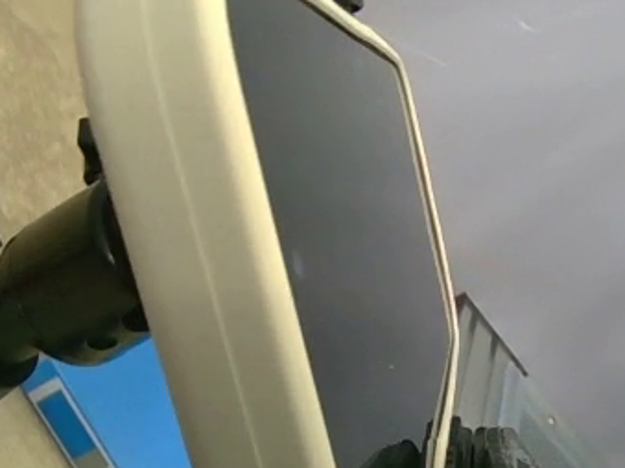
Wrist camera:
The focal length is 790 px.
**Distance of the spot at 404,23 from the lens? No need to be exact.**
Estimated at 21 inches.

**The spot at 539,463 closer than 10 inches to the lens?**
no

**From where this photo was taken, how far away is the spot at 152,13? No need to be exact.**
I'd say 3 inches.

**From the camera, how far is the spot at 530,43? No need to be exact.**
It's about 20 inches away.

